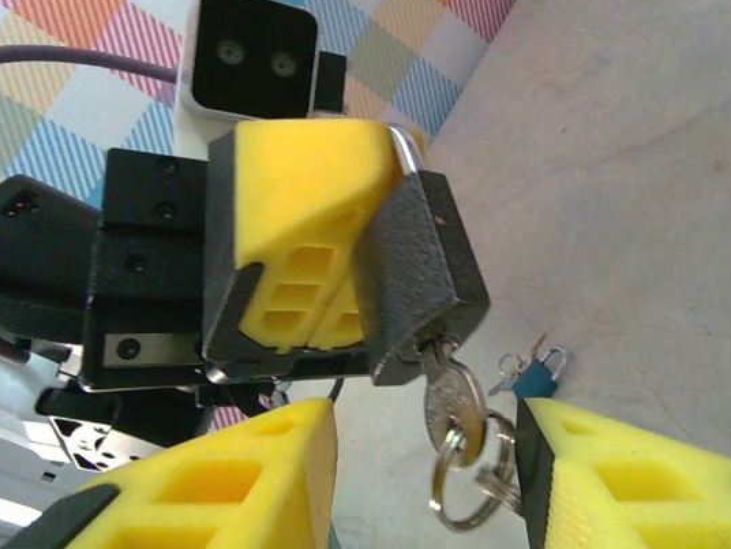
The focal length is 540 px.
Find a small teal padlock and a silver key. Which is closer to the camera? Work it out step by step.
Small teal padlock: pixel (538, 381), depth ≈ 32.1 cm
Silver key: pixel (453, 395), depth ≈ 8.6 cm
Compare the depths: 8.6 < 32.1
Closer to the camera: silver key
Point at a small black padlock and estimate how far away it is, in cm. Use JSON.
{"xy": [419, 286], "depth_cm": 9.0}
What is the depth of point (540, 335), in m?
0.356
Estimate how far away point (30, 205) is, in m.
0.204
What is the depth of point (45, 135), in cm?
63.6
